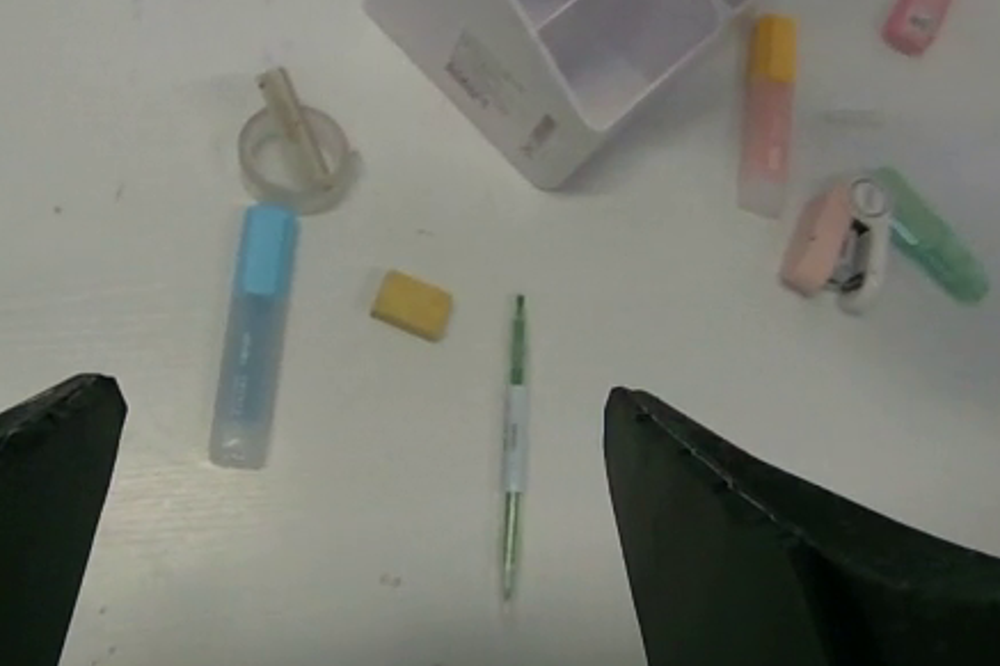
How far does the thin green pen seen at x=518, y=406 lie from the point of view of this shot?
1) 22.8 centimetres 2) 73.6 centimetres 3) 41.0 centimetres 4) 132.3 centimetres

3

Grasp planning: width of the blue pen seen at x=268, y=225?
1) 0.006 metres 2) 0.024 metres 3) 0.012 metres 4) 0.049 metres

2

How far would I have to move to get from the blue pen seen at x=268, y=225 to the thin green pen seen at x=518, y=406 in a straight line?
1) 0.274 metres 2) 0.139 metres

2

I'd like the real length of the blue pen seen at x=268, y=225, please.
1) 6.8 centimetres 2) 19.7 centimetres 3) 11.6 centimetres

3

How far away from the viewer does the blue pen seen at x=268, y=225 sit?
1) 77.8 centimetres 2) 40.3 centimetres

2

